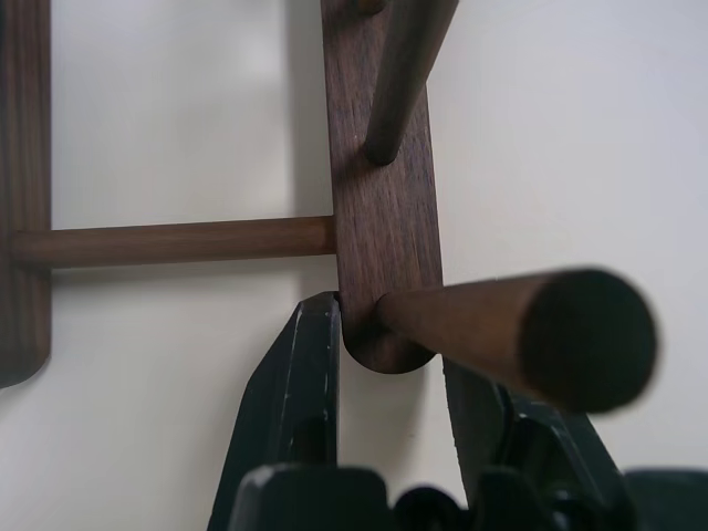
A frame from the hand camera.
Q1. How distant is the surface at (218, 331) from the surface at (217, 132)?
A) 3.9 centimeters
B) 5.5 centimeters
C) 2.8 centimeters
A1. B)

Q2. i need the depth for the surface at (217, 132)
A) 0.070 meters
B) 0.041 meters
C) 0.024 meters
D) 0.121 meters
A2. D)

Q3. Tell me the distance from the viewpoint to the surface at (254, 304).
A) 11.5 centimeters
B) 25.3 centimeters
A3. A)

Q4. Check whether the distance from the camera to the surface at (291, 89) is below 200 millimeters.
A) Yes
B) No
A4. A)

